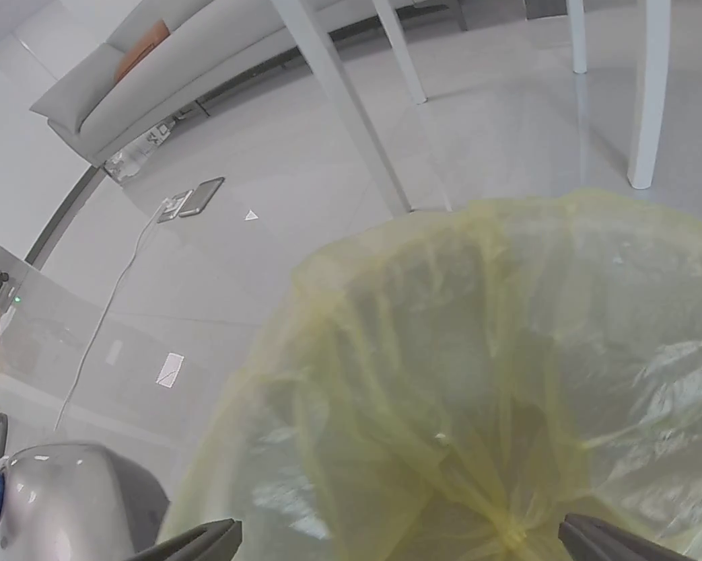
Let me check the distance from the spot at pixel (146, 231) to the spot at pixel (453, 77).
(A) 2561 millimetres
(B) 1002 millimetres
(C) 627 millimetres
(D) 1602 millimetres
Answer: B
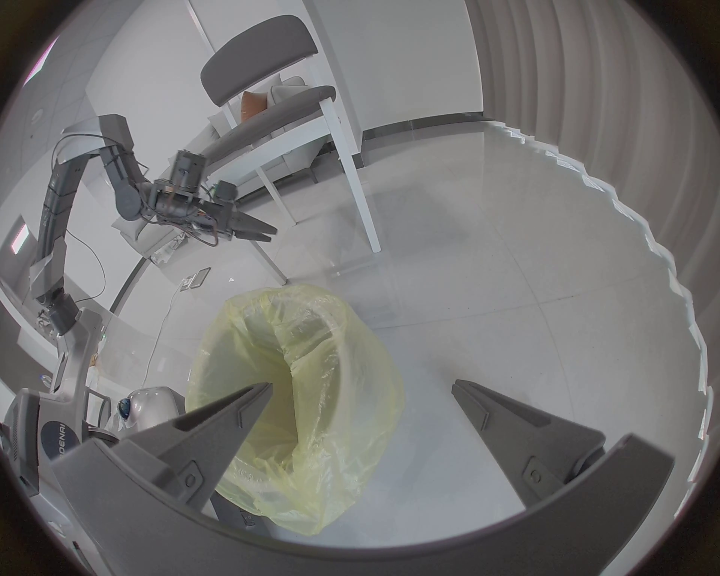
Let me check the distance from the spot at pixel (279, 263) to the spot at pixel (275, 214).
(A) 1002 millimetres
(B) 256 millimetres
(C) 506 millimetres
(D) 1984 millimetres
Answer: C
